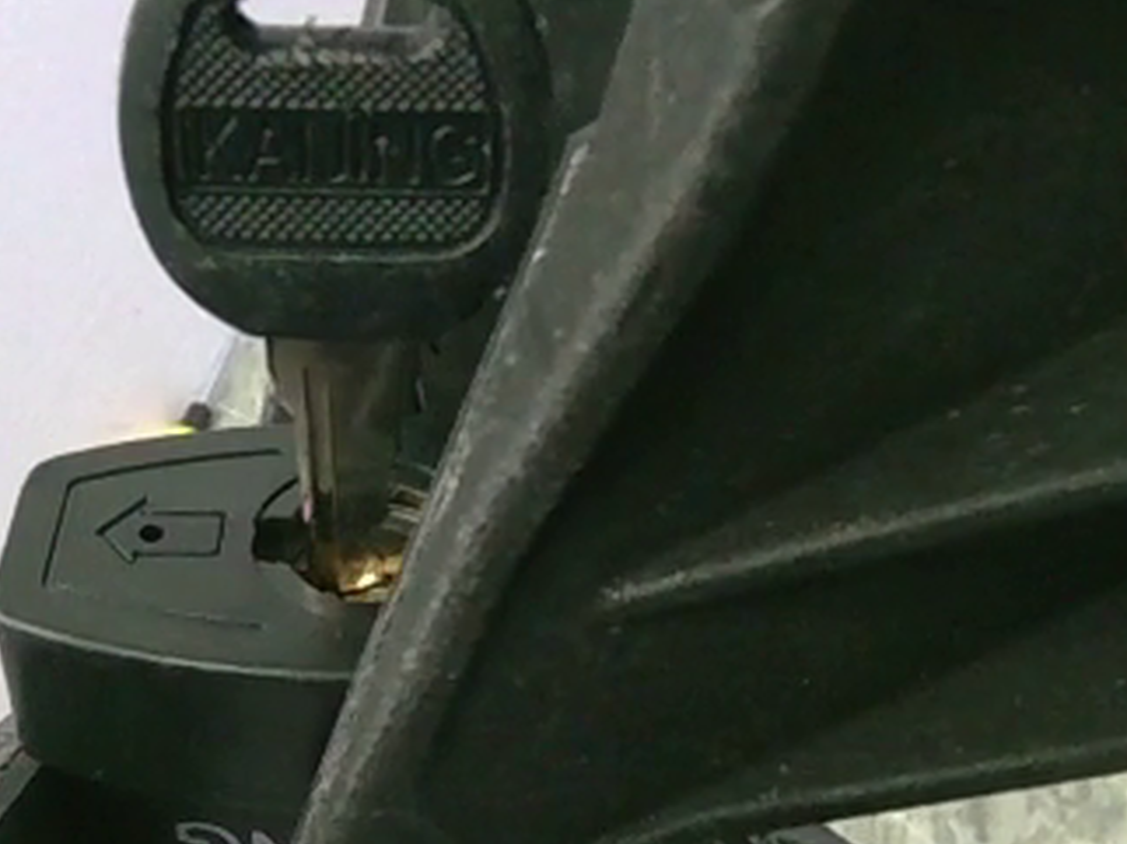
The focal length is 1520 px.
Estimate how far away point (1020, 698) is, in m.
0.10
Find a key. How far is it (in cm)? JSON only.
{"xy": [341, 169], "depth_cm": 8.7}
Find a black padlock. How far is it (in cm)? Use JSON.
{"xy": [176, 649], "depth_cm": 10.8}
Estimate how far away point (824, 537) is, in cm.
8.7
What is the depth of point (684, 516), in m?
0.09
